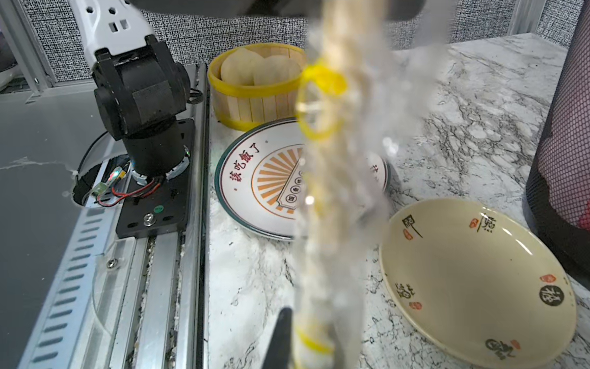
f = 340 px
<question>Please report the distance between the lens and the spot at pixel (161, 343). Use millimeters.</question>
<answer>The range from the camera to the spot at pixel (161, 343) is 300 millimetres.</answer>
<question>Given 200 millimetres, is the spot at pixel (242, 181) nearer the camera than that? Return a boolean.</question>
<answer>False</answer>
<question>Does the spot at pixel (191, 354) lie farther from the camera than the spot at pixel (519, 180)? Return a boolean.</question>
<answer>False</answer>
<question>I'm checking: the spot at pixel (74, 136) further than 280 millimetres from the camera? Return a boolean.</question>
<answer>True</answer>
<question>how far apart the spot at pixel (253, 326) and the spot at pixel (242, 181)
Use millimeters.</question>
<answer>Measured point to point, the spot at pixel (253, 326) and the spot at pixel (242, 181) are 165 millimetres apart.</answer>
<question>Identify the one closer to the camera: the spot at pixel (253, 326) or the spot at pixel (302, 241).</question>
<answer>For the spot at pixel (253, 326) versus the spot at pixel (302, 241), closer to the camera is the spot at pixel (302, 241).</answer>
